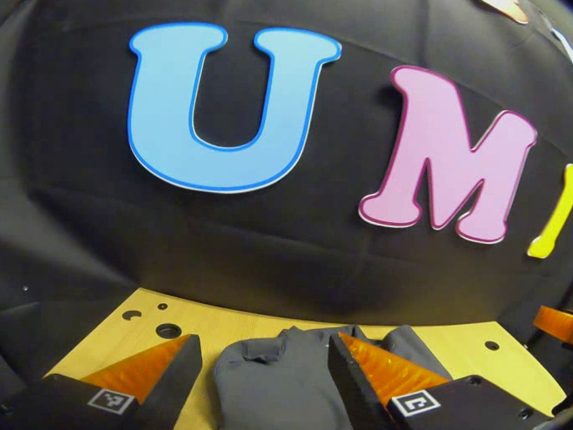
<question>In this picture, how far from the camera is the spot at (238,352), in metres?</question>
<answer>0.413 m</answer>
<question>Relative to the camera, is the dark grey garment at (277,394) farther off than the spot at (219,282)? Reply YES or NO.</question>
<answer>NO</answer>
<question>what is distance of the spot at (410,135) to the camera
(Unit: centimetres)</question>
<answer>36.4 cm</answer>
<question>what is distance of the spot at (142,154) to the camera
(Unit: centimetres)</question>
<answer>39.6 cm</answer>
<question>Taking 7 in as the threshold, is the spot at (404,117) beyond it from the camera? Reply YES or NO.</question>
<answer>YES</answer>
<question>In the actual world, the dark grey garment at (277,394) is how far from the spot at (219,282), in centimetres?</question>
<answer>29.0 cm</answer>
